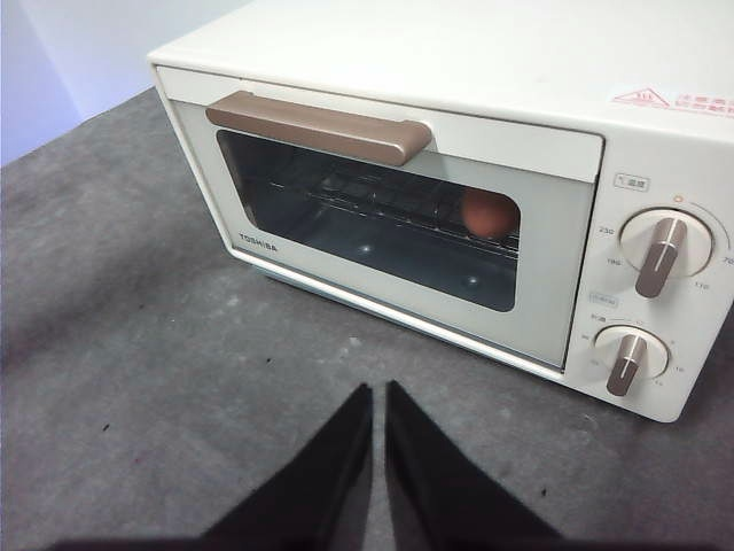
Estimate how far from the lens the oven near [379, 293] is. Around 376mm
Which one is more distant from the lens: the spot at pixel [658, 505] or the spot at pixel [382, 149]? The spot at pixel [658, 505]
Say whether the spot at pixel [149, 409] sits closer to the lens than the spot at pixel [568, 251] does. No
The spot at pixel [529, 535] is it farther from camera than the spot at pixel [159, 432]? No
